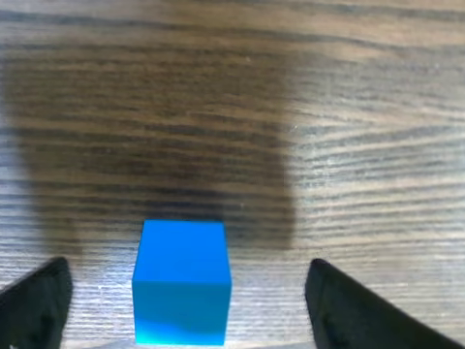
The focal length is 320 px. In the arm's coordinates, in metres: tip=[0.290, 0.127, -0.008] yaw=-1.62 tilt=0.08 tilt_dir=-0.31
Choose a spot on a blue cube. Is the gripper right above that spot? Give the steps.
Blue cube: at (181, 281)
Going straight down, the gripper lands at: (190, 275)
Error right in the picture ≈ -0.003 m
Error up in the picture ≈ 0.012 m
Picture right, in the arm's axes = (cos(yaw), sin(yaw)) = (cos(-1.62), sin(-1.62)) = (-0.049, -0.999)
Picture up, in the arm's axes = (-sin(yaw), cos(yaw)) = (0.999, -0.049)
Move = error right × picture right + error up × picture up = -0.003 × (-0.049, -0.999) + 0.012 × (0.999, -0.049) = (0.012, 0.002) m
Target = tip + move = (0.290, 0.127) + (0.012, 0.002) = (0.302, 0.129) m
Distance to move = √(0.012² + 0.002²) = 0.012 m
Lined up (within 0.02 m)? 0.012 < 0.02, so yes
